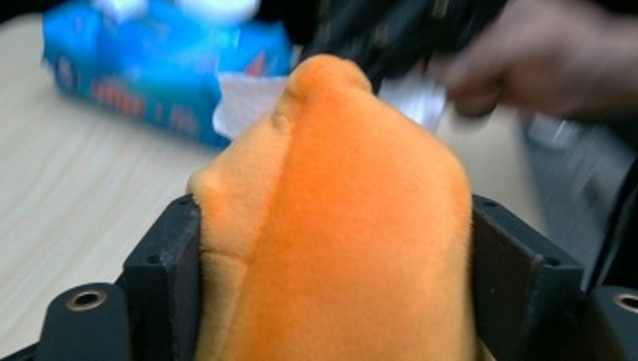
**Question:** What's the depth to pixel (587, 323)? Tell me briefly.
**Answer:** Pixel (587, 323) lies at roughly 6.5 centimeters from the camera.

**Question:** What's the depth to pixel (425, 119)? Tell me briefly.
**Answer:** Pixel (425, 119) lies at roughly 17.2 centimeters from the camera.

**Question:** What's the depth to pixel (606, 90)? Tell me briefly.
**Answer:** Pixel (606, 90) lies at roughly 22.7 centimeters from the camera.

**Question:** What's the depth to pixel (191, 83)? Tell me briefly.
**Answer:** Pixel (191, 83) lies at roughly 29.7 centimeters from the camera.

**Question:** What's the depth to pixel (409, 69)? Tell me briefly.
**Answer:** Pixel (409, 69) lies at roughly 17.3 centimeters from the camera.

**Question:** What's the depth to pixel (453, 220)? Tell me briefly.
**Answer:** Pixel (453, 220) lies at roughly 8.6 centimeters from the camera.

